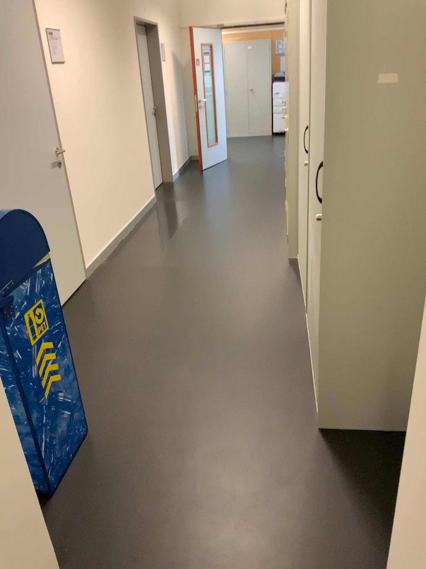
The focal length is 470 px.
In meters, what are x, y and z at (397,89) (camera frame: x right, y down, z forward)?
(0.59, -0.60, 1.50)

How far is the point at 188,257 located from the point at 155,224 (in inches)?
42.3

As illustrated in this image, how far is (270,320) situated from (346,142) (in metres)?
1.60

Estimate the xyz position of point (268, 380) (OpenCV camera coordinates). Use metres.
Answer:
(0.29, 0.53, 2.44)

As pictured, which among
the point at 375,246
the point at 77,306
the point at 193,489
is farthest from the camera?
the point at 77,306

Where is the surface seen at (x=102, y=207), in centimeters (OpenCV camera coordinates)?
(-97, -63, 414)

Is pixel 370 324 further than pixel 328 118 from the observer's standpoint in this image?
Yes

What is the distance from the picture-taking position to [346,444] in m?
2.00

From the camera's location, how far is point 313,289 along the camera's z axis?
199 cm

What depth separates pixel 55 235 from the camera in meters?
3.27

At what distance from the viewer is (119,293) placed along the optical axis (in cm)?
352

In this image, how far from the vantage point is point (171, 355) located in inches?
106

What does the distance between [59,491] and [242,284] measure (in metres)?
2.01

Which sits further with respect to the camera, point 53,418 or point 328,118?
point 53,418

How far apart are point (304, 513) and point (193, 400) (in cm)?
80

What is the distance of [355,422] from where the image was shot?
2.06 meters

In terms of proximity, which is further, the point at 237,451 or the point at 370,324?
the point at 237,451

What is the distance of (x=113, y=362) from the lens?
105 inches

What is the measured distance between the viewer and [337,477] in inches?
72.1

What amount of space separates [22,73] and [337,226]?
7.14 ft

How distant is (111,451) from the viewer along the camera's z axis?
2045 mm

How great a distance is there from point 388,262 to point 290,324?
4.19 ft

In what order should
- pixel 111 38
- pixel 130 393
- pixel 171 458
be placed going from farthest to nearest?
pixel 111 38 > pixel 130 393 > pixel 171 458
